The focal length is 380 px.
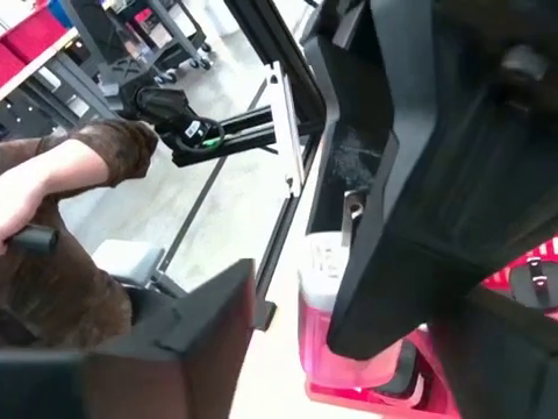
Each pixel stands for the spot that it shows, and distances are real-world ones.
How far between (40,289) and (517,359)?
2.488 ft

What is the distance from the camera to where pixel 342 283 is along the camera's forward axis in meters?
0.085

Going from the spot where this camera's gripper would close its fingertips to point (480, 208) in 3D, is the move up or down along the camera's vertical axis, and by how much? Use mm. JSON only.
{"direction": "up", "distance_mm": 19}

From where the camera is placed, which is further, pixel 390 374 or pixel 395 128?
pixel 390 374

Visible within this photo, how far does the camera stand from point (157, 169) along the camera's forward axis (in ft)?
9.960

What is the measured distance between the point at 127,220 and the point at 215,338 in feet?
9.415

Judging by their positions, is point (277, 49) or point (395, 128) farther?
point (277, 49)

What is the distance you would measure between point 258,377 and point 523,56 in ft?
1.009

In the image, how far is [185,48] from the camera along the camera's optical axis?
3.542 metres

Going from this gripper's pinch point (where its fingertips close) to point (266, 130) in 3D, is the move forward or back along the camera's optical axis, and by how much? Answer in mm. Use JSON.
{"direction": "forward", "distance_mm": 424}

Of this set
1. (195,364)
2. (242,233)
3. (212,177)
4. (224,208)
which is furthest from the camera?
(212,177)

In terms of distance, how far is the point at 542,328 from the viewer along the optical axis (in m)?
0.064

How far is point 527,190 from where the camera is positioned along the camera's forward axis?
0.064 metres

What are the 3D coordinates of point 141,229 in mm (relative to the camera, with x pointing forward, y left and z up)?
(2527, 895, -133)

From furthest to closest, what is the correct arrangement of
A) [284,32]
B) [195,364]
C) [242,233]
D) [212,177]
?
[212,177] → [242,233] → [284,32] → [195,364]

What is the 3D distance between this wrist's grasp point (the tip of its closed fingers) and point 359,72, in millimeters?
62

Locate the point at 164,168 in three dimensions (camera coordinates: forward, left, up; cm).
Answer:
(298.2, 87.9, 31.8)

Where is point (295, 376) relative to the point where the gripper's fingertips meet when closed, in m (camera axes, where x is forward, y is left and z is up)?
(0.181, 0.004, -0.109)

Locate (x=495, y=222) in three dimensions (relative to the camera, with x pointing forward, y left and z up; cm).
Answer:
(6.9, -4.1, -0.3)

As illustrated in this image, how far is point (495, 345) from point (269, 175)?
6.798ft

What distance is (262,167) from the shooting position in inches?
87.44

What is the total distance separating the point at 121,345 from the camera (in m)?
0.062

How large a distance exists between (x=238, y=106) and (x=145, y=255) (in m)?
2.147

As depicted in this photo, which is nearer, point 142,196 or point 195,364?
point 195,364

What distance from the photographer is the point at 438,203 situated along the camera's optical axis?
0.067m

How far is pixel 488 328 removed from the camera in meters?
0.070

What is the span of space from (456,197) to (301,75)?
1.323 feet
